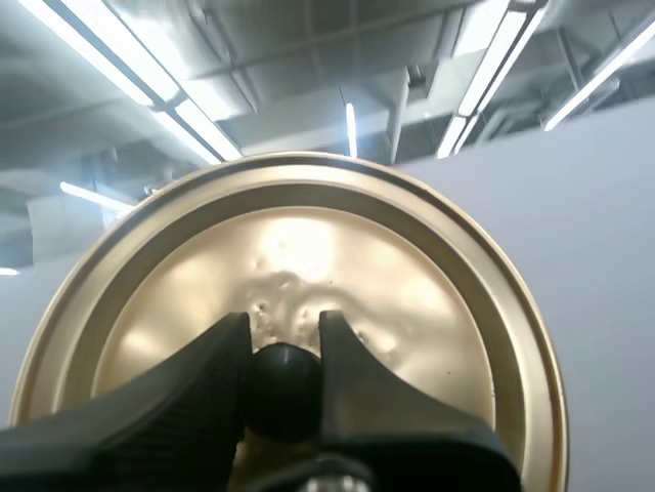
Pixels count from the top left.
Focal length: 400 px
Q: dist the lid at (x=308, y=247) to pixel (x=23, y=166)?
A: Somewhere around 123.0 in.
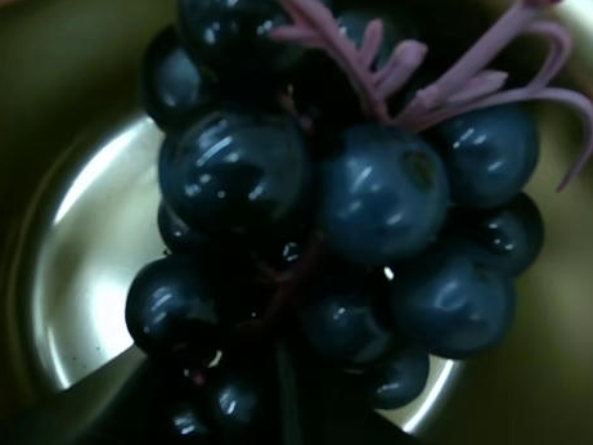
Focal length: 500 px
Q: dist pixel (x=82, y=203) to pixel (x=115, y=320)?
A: Somewhere around 1.3 in.
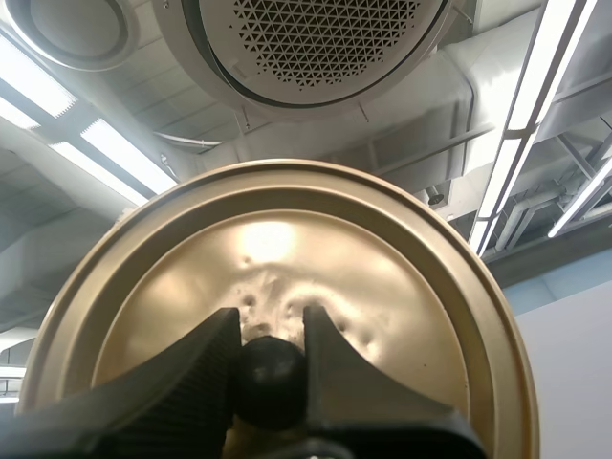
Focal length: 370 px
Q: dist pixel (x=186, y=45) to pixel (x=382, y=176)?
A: Somewhere around 56.8 in.
